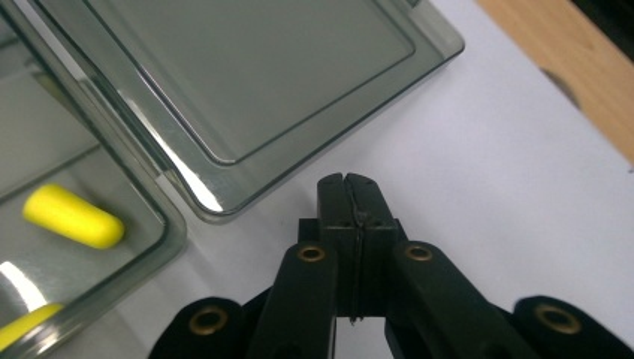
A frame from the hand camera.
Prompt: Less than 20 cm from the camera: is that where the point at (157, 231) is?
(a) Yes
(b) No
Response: a

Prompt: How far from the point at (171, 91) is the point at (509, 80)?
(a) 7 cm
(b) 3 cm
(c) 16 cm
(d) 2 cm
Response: c

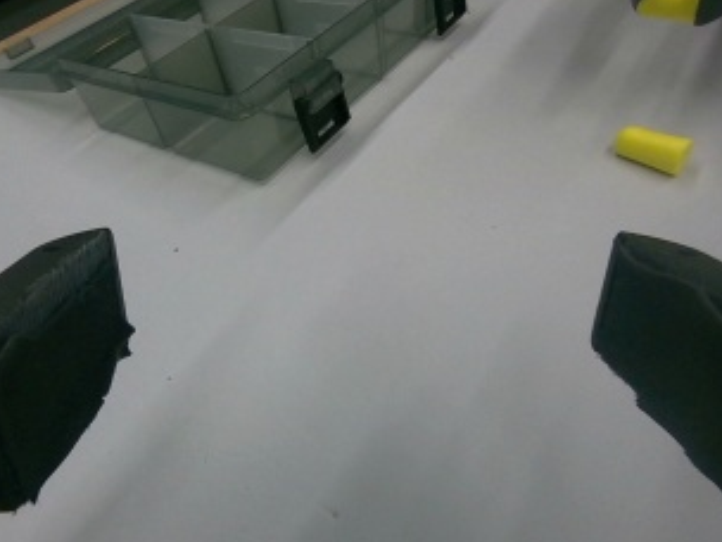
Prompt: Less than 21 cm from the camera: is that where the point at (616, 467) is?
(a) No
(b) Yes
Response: b

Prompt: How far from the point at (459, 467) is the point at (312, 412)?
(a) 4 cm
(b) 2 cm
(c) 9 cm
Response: a

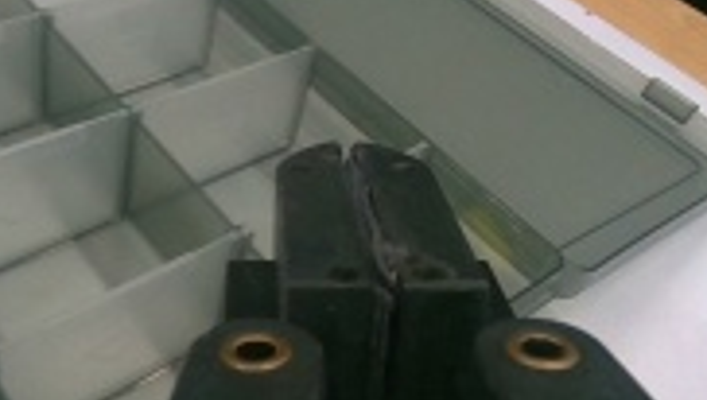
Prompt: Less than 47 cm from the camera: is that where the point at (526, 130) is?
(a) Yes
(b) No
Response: a

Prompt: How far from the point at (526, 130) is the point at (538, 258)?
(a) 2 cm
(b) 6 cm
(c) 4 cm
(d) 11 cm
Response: d

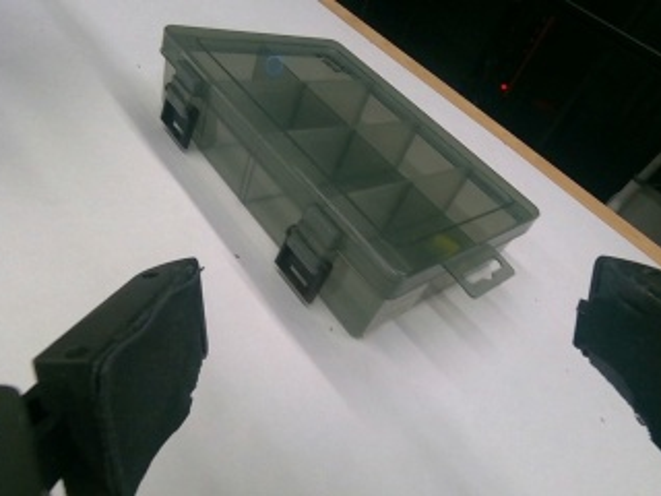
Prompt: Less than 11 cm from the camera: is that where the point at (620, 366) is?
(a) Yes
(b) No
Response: a

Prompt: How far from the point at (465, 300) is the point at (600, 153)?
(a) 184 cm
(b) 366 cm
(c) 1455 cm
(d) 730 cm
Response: a

